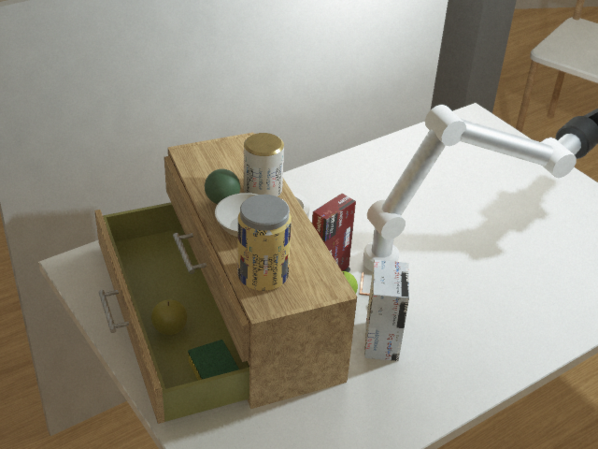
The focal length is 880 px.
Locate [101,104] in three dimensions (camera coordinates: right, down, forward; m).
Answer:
(-0.427, -0.259, 1.896)

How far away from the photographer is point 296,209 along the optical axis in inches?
64.59

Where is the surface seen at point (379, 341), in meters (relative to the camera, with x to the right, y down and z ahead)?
(0.148, 0.215, 1.610)

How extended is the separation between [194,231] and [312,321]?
1.032 feet

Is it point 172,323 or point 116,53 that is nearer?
point 172,323

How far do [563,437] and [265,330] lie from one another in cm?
137.7

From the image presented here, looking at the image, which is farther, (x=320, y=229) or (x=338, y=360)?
(x=320, y=229)

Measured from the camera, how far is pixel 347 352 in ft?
5.048

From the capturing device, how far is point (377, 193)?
2.042 m

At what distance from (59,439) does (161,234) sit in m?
0.839

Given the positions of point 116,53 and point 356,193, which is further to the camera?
point 356,193

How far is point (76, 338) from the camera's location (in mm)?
2241

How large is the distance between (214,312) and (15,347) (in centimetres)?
117.7

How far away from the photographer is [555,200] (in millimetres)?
2049

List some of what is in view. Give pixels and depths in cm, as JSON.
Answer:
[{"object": "jar", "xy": [263, 242], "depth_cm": 139.1}]

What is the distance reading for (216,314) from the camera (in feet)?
5.560

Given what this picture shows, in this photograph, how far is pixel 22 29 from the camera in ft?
5.570

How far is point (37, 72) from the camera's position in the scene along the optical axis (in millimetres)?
1767
